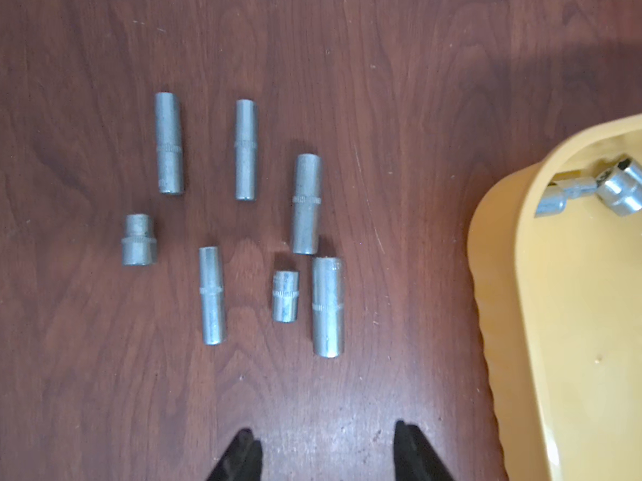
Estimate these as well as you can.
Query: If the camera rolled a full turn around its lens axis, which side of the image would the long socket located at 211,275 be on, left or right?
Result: left
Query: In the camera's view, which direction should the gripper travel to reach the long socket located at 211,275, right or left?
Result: left
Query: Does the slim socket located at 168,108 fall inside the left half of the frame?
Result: yes
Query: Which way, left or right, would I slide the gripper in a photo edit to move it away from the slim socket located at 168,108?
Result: right
